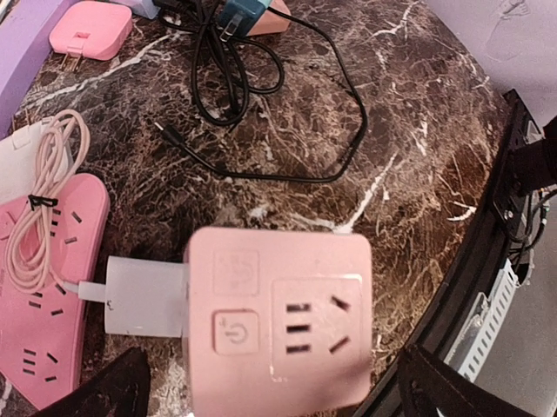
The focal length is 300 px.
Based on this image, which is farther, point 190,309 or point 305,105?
point 305,105

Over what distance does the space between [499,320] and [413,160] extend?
0.220m

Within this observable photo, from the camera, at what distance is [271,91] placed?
8.44 inches

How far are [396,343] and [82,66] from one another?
34.7 cm

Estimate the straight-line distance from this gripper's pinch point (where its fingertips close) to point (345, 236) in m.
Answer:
0.050

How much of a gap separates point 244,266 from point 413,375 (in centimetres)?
6.9

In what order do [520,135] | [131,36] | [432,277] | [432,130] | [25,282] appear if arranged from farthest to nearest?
1. [520,135]
2. [432,130]
3. [432,277]
4. [131,36]
5. [25,282]

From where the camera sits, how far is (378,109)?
0.264 metres

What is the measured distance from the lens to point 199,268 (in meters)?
0.078

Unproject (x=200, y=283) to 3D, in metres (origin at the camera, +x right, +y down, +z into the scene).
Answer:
(-0.019, 0.020, 0.077)

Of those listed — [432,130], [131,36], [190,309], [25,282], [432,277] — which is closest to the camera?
[190,309]

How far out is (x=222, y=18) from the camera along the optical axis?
0.186 metres

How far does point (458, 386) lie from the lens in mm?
60

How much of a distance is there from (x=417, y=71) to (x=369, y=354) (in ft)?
1.092

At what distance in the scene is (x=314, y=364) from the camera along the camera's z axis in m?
0.082

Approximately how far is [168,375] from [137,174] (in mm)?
137

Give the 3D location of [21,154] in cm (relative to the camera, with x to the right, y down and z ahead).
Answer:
(-16.9, -3.8, 15.1)

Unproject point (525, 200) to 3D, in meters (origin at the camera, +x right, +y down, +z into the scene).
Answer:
(0.360, -0.014, 0.316)

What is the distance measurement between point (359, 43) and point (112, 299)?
1.059 ft

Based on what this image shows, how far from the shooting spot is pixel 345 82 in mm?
259

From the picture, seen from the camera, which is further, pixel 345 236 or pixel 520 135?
pixel 520 135

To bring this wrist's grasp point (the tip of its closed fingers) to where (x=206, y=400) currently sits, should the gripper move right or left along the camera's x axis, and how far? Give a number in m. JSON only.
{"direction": "left", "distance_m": 0.020}

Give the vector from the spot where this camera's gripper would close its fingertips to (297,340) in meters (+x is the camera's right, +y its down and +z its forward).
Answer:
(0.005, -0.015, -0.010)

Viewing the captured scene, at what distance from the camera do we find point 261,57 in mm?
238

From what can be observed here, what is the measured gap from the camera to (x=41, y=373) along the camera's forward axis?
0.117 metres

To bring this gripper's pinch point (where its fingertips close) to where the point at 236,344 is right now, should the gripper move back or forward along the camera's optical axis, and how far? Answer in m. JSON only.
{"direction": "back", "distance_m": 0.018}

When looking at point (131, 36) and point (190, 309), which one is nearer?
point (190, 309)
